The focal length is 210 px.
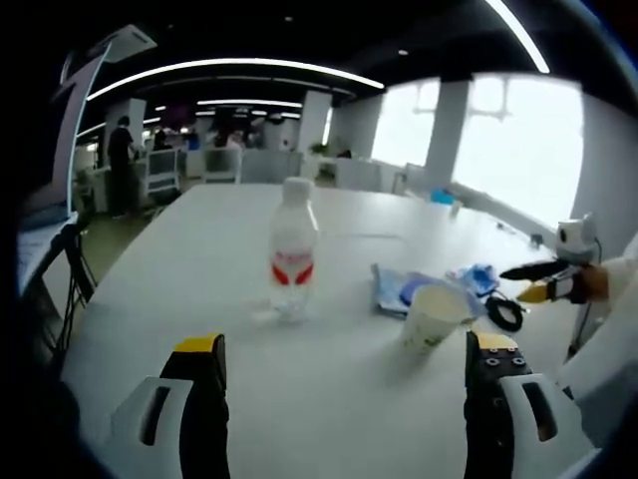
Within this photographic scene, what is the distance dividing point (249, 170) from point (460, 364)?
1.600m

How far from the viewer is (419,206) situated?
111.3 cm

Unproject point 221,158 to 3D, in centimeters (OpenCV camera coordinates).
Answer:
(-131.1, -97.2, 194.3)

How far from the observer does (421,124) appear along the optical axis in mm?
3013

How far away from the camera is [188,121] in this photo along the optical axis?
7.432 ft

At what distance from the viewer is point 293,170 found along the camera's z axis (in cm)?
145.8

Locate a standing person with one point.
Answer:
(121, 160)

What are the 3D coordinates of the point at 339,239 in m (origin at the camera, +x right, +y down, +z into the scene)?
(-0.001, -0.014, 0.522)

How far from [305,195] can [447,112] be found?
3339 millimetres

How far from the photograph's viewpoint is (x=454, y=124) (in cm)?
234.2

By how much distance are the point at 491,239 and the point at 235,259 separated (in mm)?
1058

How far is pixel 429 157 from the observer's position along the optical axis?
2.870m

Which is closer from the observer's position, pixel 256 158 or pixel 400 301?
pixel 400 301

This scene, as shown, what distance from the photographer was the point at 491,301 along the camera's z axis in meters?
0.348

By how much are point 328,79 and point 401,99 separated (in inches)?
75.55

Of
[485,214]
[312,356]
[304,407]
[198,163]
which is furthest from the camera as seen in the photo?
[198,163]

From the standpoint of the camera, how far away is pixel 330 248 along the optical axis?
47.0cm

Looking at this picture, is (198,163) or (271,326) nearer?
(271,326)
